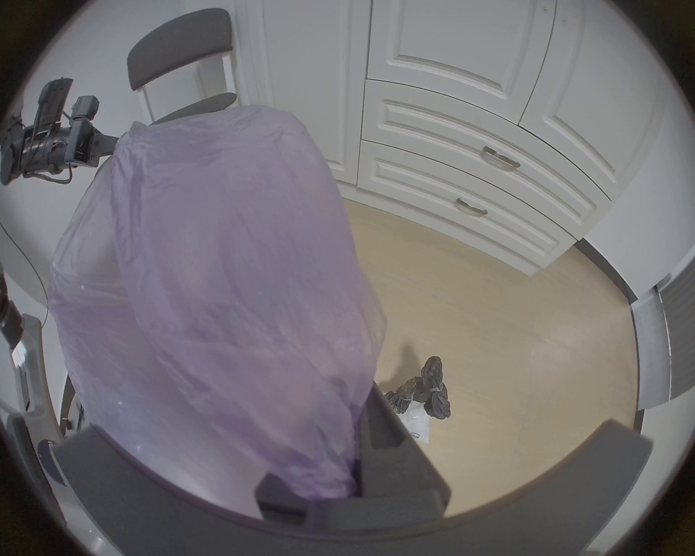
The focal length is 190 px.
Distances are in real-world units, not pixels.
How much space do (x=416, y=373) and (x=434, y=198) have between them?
53.4 centimetres

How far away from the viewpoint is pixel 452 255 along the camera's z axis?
2.045 ft

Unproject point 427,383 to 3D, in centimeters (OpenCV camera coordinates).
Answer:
(14.8, 19.2, 30.3)

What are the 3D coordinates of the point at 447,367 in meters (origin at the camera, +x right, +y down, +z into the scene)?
(0.268, 0.235, 0.434)

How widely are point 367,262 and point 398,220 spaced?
241 millimetres

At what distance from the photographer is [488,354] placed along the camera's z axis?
448 millimetres

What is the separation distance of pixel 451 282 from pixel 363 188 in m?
0.454

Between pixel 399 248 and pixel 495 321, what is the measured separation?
1.321 feet

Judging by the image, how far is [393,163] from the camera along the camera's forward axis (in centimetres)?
52.8

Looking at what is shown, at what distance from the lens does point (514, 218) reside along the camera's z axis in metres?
0.460

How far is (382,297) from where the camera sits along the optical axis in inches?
20.97

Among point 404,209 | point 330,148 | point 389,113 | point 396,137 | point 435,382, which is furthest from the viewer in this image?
point 404,209

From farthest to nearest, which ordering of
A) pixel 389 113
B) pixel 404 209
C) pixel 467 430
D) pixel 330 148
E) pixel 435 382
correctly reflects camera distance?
pixel 404 209, pixel 330 148, pixel 389 113, pixel 467 430, pixel 435 382

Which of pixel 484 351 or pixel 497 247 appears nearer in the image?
pixel 484 351

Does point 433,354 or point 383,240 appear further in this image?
point 383,240

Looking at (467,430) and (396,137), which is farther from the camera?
(396,137)

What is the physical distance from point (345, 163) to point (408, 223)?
1.067 feet

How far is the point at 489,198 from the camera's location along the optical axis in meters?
0.463

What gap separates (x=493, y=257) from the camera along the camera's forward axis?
62.8 cm

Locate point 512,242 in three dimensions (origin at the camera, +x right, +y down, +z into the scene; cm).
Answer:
(58.4, -12.8, 52.3)

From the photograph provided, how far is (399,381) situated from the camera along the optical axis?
1.370 feet

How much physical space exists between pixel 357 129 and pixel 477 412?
0.874 m

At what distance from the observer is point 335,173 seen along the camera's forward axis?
649 millimetres
